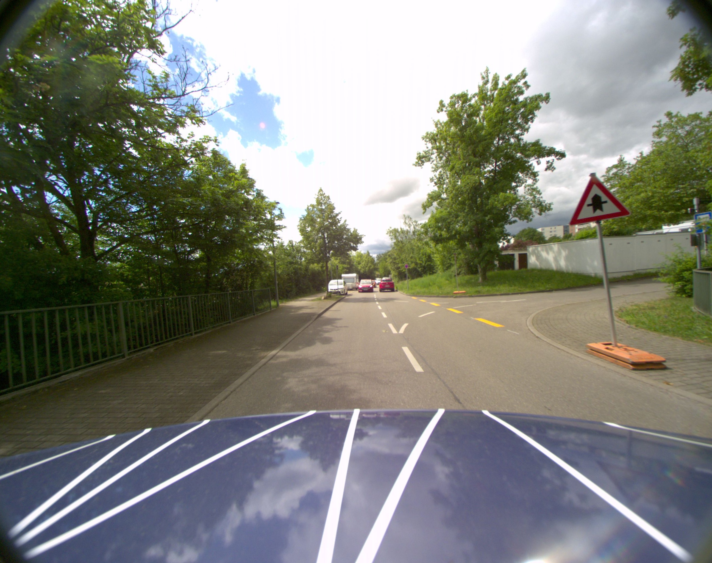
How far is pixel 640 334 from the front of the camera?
17.6 feet

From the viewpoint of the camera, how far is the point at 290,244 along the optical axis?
2606 centimetres

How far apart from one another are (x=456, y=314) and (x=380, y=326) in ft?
11.9

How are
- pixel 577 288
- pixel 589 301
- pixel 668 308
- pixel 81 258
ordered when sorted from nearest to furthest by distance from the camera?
pixel 81 258, pixel 668 308, pixel 589 301, pixel 577 288

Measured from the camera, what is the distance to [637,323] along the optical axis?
20.3 feet

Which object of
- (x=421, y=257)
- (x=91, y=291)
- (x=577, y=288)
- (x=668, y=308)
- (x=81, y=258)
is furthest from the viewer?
(x=421, y=257)

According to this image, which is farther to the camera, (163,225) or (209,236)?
(163,225)

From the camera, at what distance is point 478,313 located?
33.4 ft

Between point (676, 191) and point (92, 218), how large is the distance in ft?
126

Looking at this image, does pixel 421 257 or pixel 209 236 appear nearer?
pixel 209 236

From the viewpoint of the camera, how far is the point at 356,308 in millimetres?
13110

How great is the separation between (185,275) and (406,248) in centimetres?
3653

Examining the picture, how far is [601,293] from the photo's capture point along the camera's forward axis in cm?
1342

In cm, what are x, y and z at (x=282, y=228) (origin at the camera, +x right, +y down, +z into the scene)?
(-311, -234, 1042)

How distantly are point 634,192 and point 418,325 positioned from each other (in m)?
30.9

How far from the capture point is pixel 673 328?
5.09 m

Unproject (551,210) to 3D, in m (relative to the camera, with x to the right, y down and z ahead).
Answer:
(12.37, -4.73, 15.96)

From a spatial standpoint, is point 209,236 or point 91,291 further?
point 209,236

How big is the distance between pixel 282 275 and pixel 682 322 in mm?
19357

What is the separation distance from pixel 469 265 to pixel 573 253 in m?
7.88

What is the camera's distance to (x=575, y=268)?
19378 millimetres

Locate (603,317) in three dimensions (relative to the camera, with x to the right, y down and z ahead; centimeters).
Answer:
(720, 97, 733)

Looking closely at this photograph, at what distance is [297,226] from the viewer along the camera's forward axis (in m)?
19.6
